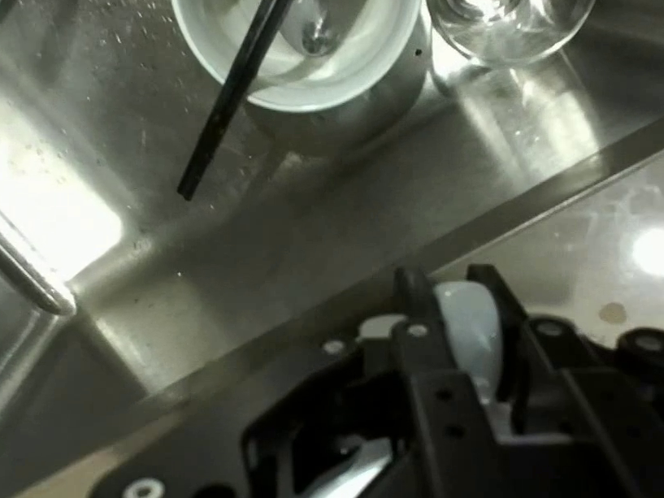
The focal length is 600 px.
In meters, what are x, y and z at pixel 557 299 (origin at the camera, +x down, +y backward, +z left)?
(0.017, -0.200, -0.077)

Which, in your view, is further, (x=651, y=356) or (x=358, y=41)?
(x=358, y=41)

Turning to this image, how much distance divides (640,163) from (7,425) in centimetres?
30.9

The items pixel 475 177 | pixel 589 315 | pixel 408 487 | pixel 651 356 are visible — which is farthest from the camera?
pixel 475 177

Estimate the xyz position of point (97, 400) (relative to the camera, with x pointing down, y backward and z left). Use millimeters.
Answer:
(75, -297, 116)

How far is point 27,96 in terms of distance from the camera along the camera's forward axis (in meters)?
0.36

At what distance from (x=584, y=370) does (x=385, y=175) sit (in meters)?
0.27

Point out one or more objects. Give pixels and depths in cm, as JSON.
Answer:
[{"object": "white cup", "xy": [349, 88], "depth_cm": 27.6}]

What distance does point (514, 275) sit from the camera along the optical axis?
0.20 metres

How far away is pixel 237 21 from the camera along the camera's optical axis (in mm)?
315

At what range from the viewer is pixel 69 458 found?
23.6cm

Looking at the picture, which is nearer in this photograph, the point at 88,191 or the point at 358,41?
the point at 358,41

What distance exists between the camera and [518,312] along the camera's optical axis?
0.461 feet

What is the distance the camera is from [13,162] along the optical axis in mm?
376

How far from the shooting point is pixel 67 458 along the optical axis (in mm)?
237

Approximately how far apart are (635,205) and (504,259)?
0.04 metres

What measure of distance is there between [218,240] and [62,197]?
0.10 metres

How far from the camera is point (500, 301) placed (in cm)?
14.6
